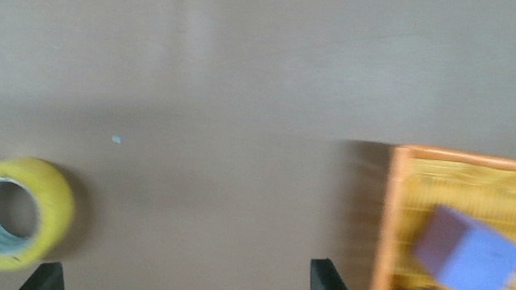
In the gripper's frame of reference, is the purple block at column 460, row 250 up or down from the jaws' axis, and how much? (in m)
Down by 0.089 metres.
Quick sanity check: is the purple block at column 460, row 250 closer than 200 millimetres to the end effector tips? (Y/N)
N.
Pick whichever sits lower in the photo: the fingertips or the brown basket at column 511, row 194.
The fingertips.
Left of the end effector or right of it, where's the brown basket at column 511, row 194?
Right.
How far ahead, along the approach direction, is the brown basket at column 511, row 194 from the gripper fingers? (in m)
0.269 metres.
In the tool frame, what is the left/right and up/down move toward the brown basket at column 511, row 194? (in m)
Right by 0.327 metres / down by 0.057 metres.
